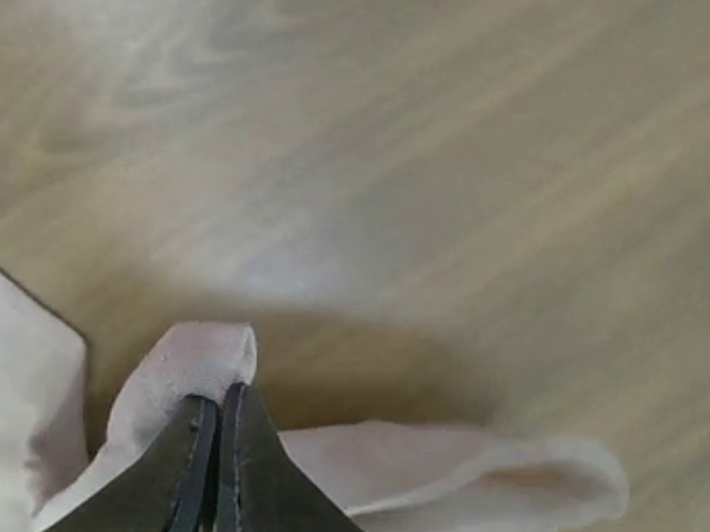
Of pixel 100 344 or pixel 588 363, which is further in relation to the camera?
pixel 588 363

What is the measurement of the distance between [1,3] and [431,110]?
12.4cm

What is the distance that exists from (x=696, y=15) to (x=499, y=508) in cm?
17.3

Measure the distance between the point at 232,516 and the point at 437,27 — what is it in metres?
0.190

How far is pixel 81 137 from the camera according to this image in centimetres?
21.2

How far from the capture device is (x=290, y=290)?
0.245 m

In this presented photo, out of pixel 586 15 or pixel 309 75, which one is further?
pixel 586 15

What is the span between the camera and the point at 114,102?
0.214 meters

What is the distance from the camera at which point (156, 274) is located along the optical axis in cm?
22.8

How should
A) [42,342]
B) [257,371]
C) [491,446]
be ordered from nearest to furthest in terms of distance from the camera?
1. [42,342]
2. [257,371]
3. [491,446]

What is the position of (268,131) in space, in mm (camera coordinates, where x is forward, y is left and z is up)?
(232, 25, 38)

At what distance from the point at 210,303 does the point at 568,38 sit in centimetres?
13.6

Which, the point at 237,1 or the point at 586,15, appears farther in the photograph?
the point at 586,15

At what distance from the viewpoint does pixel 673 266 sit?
0.299 meters

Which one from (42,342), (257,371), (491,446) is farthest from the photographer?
(491,446)

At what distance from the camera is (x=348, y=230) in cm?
24.8

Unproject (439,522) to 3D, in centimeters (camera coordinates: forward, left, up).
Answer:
(27.2, -2.7, -8.5)

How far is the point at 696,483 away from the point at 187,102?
24.3cm

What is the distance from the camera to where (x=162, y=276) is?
9.02 inches

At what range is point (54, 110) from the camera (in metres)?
0.208

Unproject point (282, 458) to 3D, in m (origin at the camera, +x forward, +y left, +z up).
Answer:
(0.105, 0.009, -0.025)

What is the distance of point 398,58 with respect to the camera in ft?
0.795

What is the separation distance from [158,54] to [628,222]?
0.165m
